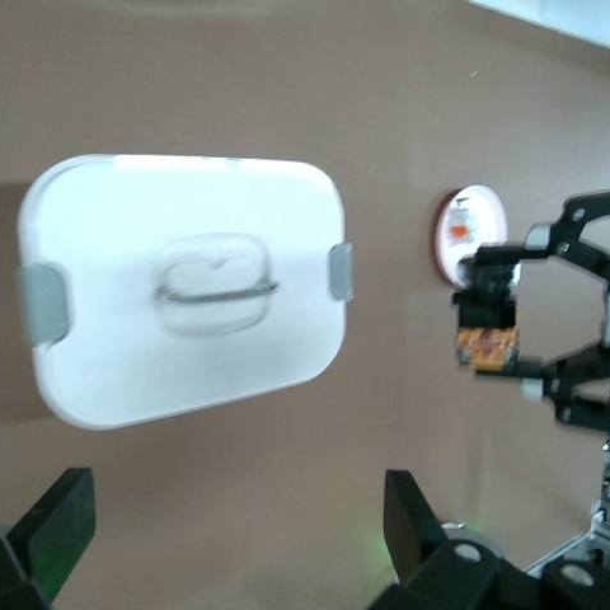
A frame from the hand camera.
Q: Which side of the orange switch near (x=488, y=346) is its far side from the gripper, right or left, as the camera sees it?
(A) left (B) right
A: B
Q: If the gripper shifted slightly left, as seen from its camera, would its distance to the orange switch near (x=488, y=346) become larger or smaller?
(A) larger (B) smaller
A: A
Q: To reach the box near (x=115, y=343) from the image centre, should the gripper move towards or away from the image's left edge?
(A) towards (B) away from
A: A
